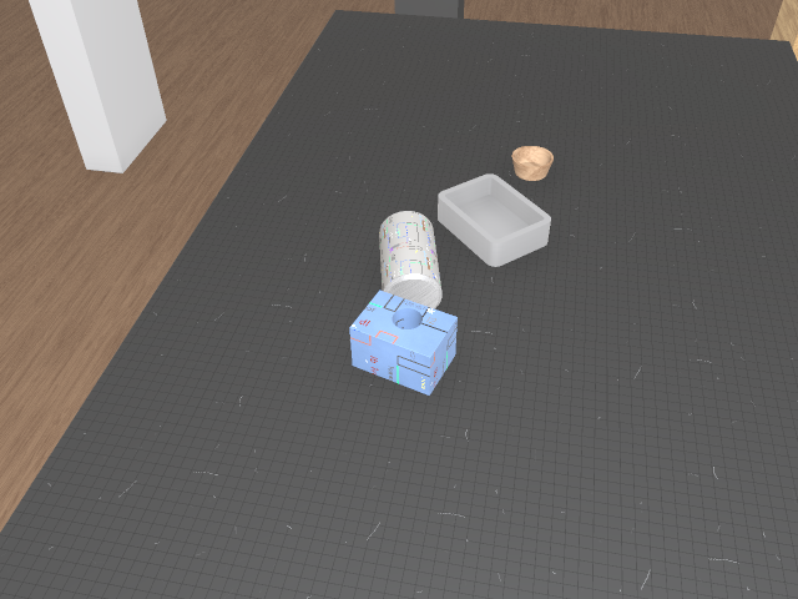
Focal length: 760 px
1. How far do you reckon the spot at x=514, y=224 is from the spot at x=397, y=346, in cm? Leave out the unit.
30
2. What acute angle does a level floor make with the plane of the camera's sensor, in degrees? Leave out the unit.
47
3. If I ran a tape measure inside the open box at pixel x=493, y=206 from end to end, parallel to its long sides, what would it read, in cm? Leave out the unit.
11
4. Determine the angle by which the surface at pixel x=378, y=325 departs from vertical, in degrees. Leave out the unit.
90
